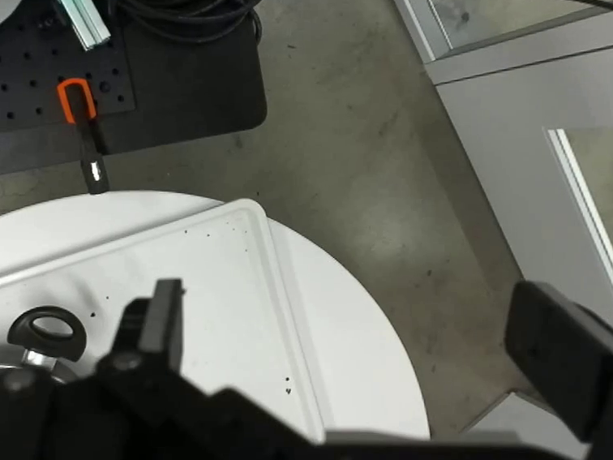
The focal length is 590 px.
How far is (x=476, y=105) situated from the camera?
5.388ft

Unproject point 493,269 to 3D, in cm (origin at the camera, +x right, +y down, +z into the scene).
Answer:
(55.7, 12.1, 188.4)

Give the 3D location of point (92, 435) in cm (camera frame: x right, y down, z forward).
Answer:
(-4.0, 3.8, 10.7)

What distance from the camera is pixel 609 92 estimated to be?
4.215 ft

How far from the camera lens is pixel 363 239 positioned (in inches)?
67.35

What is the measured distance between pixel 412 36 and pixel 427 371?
0.968 m

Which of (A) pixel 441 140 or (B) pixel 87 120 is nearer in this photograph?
(B) pixel 87 120

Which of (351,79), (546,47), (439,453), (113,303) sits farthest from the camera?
(351,79)

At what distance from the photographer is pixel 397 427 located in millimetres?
897

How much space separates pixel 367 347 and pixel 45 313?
1.484 ft

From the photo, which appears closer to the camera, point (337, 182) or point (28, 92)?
point (28, 92)

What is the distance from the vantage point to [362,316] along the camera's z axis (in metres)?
0.860

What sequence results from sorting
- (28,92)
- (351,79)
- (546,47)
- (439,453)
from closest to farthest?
(439,453) < (28,92) < (546,47) < (351,79)

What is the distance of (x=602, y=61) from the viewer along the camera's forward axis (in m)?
1.256

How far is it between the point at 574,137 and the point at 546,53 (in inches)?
10.51

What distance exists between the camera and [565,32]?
1.285m

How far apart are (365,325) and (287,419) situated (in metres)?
0.171

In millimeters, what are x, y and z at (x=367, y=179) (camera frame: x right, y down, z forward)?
(167, -141, 1701)

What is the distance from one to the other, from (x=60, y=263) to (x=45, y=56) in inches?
9.93

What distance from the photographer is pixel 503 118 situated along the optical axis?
158.3 centimetres

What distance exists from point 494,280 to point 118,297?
1403 millimetres

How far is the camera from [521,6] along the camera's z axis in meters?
1.542

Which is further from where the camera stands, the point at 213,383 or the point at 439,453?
the point at 213,383
